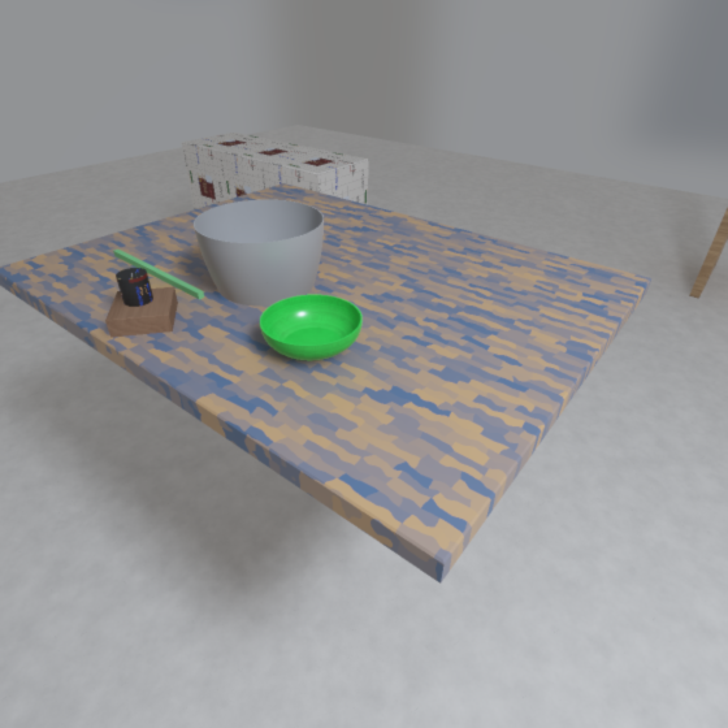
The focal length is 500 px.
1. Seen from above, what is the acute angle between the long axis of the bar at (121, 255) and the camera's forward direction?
51°
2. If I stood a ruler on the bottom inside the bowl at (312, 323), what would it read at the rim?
1.4 inches
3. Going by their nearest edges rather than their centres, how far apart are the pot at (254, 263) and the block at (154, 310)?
2.1 inches
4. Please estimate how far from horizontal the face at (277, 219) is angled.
83°
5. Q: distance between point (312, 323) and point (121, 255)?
15.5 inches
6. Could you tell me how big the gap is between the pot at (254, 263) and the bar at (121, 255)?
0.8 inches
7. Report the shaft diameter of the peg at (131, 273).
1.5 inches
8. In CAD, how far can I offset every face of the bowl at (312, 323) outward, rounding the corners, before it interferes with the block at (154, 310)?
5.0 inches
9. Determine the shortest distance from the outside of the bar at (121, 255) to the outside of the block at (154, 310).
1.0 inches
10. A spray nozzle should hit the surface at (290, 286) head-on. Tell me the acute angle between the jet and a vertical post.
76°
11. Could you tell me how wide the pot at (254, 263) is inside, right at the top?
7.0 inches
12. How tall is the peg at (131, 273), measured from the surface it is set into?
1.5 inches
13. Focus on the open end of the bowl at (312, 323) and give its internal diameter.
4.7 inches
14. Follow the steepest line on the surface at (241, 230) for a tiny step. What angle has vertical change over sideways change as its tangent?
80°
